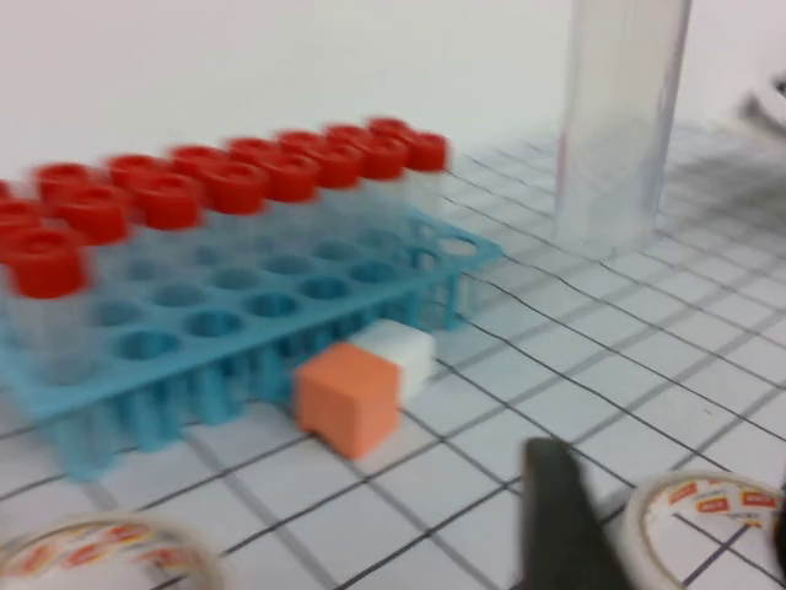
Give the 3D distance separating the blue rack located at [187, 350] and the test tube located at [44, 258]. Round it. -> 8 centimeters
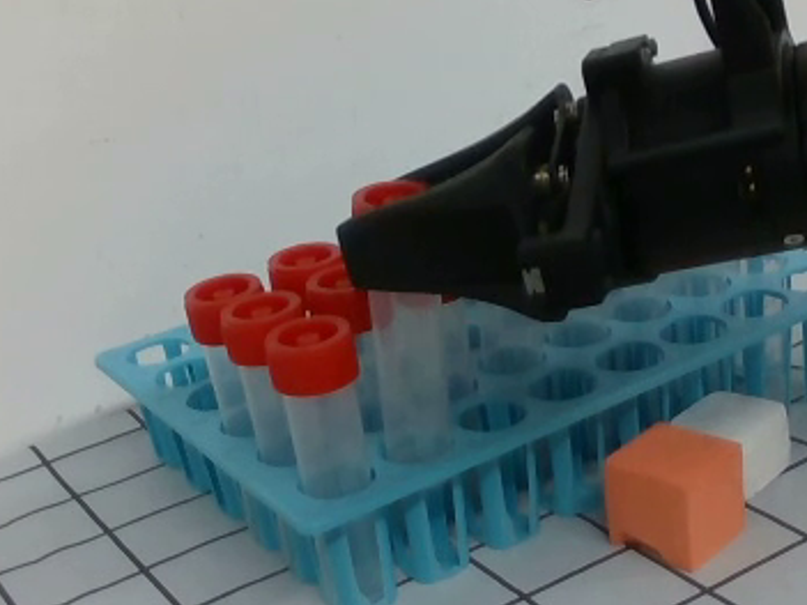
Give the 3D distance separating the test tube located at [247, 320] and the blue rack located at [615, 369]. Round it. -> 16 centimeters
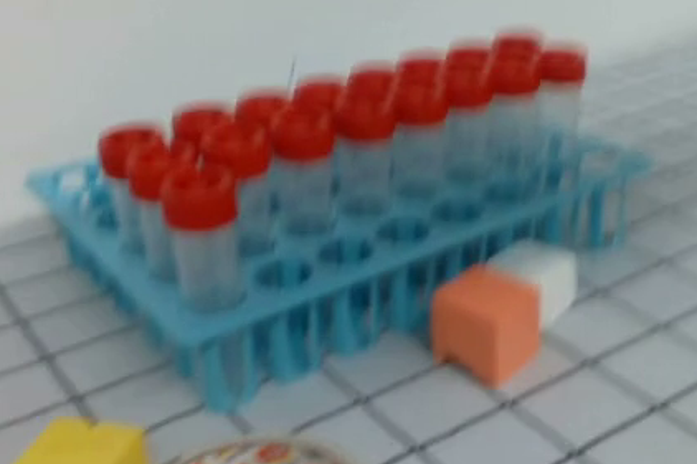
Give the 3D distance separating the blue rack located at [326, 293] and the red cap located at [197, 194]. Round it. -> 8 centimeters
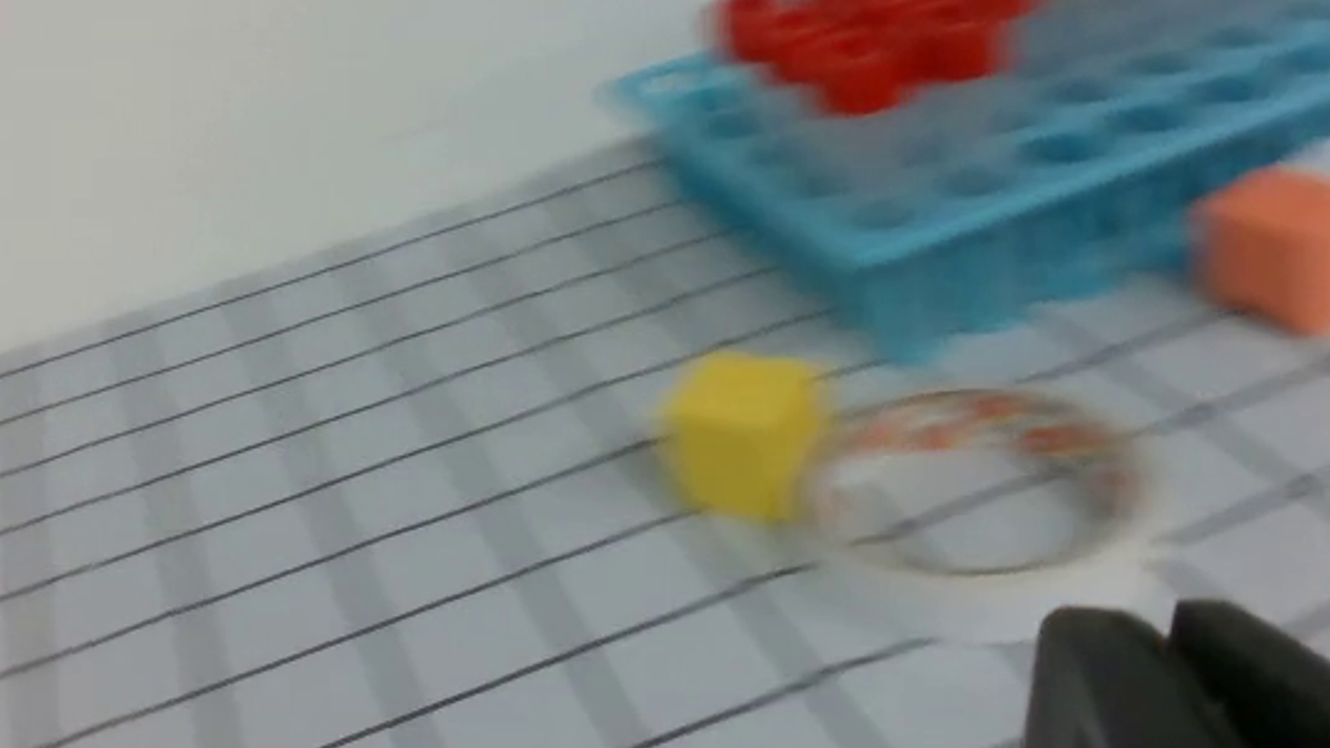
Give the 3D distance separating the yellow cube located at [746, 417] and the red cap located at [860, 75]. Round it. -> 11 centimeters
